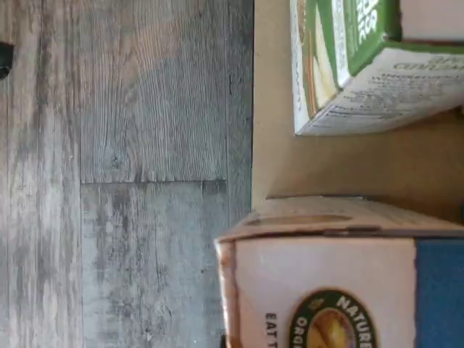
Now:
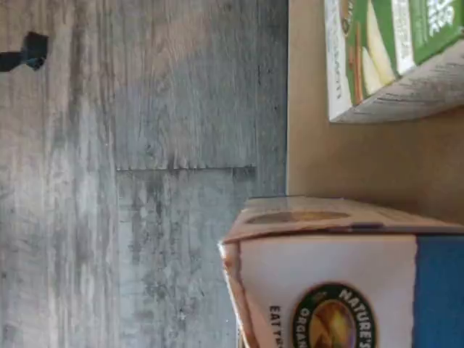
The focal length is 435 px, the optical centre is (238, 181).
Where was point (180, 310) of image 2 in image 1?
[146, 330]
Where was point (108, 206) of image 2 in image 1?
[72, 220]
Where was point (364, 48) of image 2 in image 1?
[314, 58]
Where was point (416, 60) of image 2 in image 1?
[351, 71]
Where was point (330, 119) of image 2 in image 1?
[296, 131]
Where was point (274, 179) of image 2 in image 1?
[245, 193]
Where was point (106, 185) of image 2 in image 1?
[71, 199]
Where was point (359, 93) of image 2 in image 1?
[313, 105]
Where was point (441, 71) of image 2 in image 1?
[380, 83]
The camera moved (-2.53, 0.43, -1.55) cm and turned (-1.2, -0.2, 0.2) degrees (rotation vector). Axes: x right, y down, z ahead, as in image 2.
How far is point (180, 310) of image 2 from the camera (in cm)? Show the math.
Match in image 1: (146, 330)
Lens distortion: small
Without the rotation = (146, 330) rotated by (1.2, 0.2, -0.2) degrees = (149, 320)
Parallax in x = 149 − 180 = -31 px
Pixels from centre = 149 − 238 = -89 px
Depth = (focal length × move right − pixels from centre × move ahead) ÷ parallax = (435 × (-2.53) − (-89) × (-1.55)) ÷ (-31) = (-1100.55 − 137.95) ÷ (-31) = -1238.5 ÷ (-31) = 40.0 cm
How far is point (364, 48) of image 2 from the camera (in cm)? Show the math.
Match in image 1: (314, 58)
Lens distortion: small
Without the rotation = (314, 58) rotated by (1.2, 0.2, -0.2) degrees = (316, 48)
Parallax in x = 316 − 364 = -48 px
Pixels from centre = 316 − 238 = 78 px
Depth = (focal length × move right − pixels from centre × move ahead) ÷ parallax = (435 × (-2.53) − 78 × (-1.55)) ÷ (-48) = (-1100.55 − (-120.9)) ÷ (-48) = -979.65 ÷ (-48) = 20.4 cm
